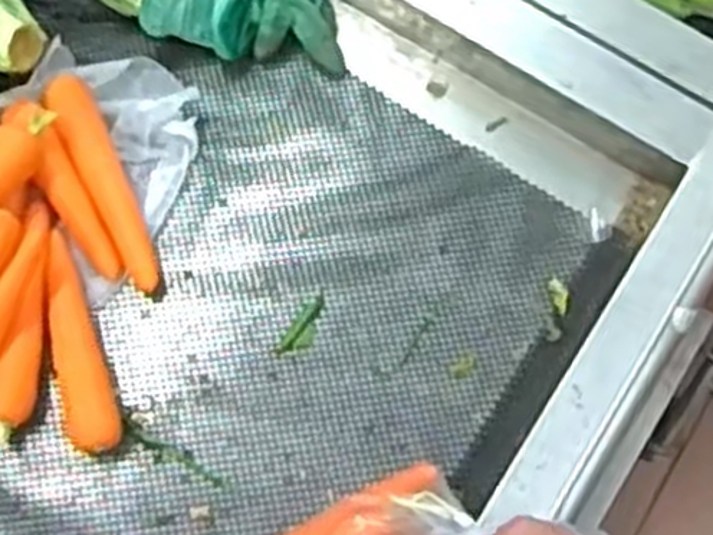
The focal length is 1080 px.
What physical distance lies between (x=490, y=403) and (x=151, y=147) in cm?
34.4

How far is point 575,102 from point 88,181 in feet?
1.282

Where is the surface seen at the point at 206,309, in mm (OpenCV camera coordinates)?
(-117, 33, 861)

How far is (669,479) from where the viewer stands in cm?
157.2

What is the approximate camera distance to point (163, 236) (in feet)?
2.878

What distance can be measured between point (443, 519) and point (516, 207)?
0.269 metres

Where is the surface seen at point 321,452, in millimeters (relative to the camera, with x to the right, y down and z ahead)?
(-26, 139, 827)

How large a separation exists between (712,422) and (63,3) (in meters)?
1.097

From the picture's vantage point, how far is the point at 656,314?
783mm

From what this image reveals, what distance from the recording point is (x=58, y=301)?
84.2cm

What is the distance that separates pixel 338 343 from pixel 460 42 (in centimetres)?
27.0

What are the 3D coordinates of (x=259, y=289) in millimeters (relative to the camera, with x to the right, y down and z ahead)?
(-76, 17, 864)

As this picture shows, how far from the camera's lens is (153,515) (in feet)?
2.674

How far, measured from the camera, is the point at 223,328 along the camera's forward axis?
0.857 meters

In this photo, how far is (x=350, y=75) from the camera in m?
0.918

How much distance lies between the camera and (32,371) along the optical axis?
0.830m

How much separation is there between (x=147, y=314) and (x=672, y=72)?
459 millimetres

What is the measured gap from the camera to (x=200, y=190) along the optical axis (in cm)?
89.2
